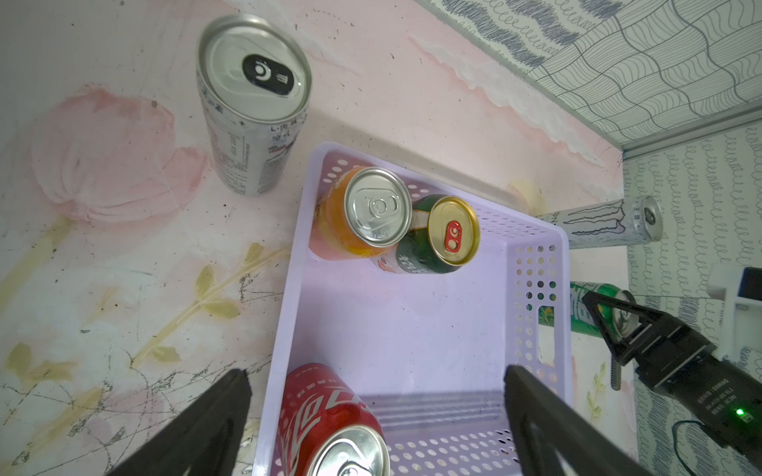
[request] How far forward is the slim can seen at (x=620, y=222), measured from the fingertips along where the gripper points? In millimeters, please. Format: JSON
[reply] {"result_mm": 240}
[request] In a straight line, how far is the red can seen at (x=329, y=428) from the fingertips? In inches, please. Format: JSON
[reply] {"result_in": 3.7}
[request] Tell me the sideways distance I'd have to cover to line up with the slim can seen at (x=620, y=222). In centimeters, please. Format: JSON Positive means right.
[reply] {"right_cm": 30.5}
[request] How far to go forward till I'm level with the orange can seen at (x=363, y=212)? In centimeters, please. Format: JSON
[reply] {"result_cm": 11.0}
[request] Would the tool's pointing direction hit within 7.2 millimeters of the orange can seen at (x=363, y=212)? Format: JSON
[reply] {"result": false}
